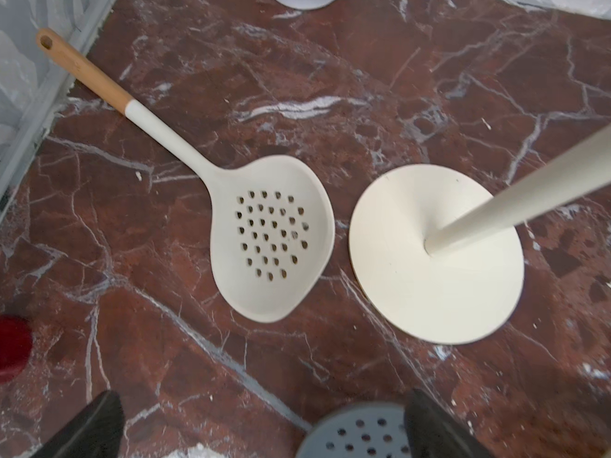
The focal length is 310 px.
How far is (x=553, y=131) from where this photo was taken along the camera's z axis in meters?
0.33

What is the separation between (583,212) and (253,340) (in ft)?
0.99

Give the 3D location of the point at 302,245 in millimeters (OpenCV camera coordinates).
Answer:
(-3, 11, 218)

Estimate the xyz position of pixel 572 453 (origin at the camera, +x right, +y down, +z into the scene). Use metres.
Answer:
(0.184, 0.147, 0.243)

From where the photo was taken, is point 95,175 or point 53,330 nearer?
point 53,330

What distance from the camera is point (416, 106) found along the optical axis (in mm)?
314

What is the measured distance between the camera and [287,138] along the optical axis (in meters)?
0.29

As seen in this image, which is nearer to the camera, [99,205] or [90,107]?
[99,205]

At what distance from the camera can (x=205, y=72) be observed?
29.7cm

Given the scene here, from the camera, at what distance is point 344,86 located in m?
0.31

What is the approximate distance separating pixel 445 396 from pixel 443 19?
343 mm

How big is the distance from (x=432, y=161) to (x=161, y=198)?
243mm

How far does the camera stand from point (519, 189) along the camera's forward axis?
0.580ft

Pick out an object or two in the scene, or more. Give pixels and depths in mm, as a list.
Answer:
- wooden-handled cream skimmer (270, 238): 235 mm

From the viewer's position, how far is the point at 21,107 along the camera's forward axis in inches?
12.00

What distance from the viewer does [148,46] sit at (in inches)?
11.72

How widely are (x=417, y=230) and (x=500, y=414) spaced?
13.5 centimetres

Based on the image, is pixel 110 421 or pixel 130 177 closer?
pixel 110 421
